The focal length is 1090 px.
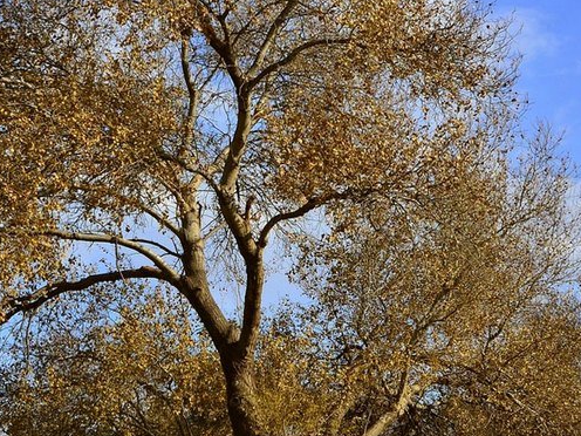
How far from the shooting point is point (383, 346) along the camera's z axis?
2077cm

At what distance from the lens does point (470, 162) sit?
62.3ft

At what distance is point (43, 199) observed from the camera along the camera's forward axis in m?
15.5

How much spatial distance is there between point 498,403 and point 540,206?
17.4 feet

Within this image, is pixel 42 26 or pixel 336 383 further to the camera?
pixel 336 383

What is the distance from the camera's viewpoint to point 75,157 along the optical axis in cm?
1540

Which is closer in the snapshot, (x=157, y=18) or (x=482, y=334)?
(x=157, y=18)

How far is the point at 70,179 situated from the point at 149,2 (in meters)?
2.96

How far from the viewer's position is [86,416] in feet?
66.7

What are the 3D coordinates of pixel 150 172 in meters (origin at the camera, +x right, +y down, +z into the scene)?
(-2.13, -0.69, 16.66)

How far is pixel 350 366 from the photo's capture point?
814 inches

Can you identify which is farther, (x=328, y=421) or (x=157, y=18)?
(x=328, y=421)

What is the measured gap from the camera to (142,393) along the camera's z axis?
20.8 meters

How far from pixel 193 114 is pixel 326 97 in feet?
7.84

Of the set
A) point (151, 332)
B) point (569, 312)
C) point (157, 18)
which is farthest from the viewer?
point (569, 312)

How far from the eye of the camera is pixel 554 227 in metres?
25.5

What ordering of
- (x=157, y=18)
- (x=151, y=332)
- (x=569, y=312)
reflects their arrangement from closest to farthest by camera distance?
(x=157, y=18) < (x=151, y=332) < (x=569, y=312)

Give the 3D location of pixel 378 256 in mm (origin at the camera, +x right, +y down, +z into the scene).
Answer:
(1742, 747, 21451)

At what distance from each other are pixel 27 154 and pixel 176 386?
6884 millimetres

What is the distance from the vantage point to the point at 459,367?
881 inches

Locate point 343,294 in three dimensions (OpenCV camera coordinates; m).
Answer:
(1.06, 1.53, 21.76)

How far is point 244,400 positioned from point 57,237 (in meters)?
4.66

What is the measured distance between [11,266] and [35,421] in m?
6.47
